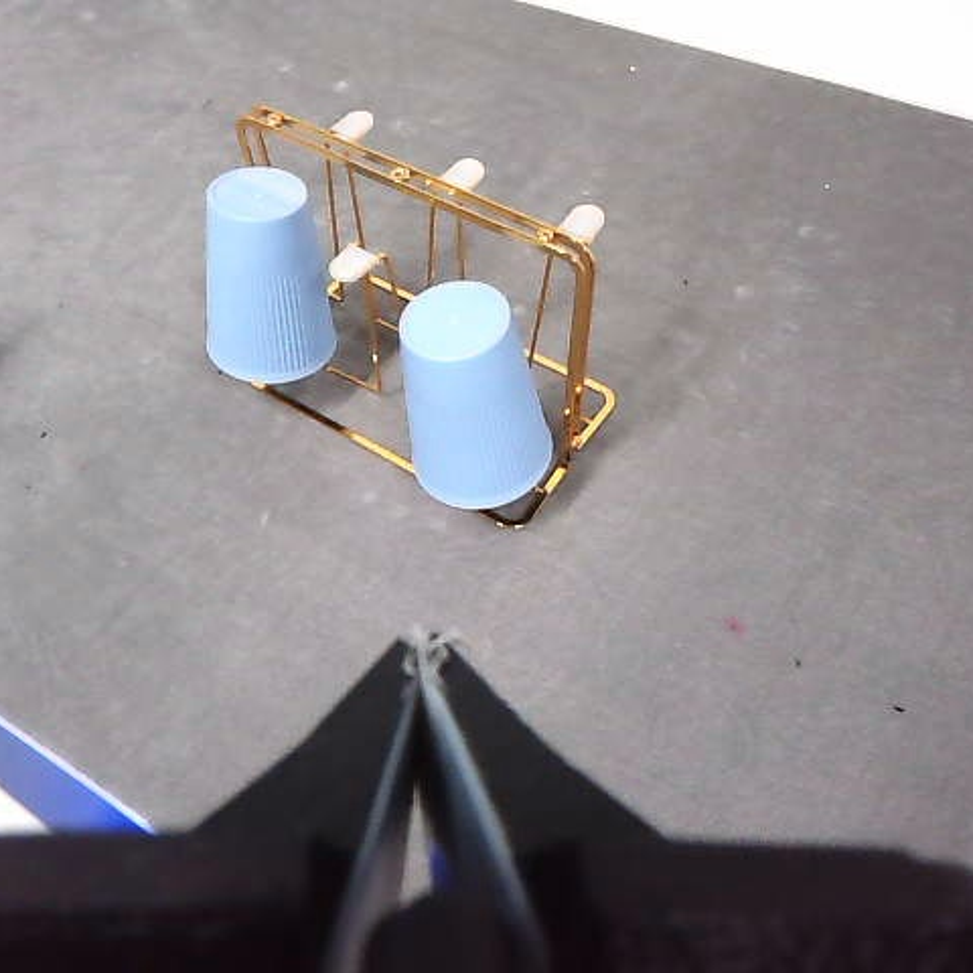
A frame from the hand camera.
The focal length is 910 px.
[request] the pale blue ribbed cup near [272, 333], width
Report lengths in centimeters. Leave out the unit.
[reply] 6.4
